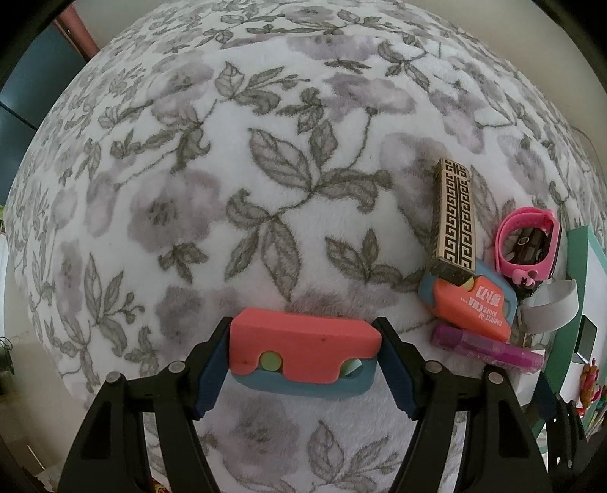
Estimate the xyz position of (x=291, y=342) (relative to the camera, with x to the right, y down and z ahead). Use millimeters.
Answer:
(-5, 35, 95)

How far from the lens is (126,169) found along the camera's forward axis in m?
0.134

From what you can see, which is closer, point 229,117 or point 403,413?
point 403,413

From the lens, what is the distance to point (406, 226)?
124 millimetres

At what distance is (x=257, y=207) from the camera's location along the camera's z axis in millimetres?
127

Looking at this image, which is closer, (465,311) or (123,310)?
(465,311)

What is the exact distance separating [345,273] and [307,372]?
0.180 ft

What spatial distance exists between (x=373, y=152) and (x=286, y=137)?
55 millimetres

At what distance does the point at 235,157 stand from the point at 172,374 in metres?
0.124

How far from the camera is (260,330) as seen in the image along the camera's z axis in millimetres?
96

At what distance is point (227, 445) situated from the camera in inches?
4.31

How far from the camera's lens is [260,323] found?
3.87 inches

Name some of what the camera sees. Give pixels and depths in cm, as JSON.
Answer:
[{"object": "orange knife toy", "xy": [304, 350], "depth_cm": 9.4}]

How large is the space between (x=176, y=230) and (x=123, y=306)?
0.068 meters

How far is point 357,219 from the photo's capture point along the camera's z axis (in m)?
0.125

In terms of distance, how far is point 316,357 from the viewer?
0.094m

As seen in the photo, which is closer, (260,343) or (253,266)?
(260,343)

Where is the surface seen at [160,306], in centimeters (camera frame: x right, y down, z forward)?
(-8.6, 2.8, 12.2)
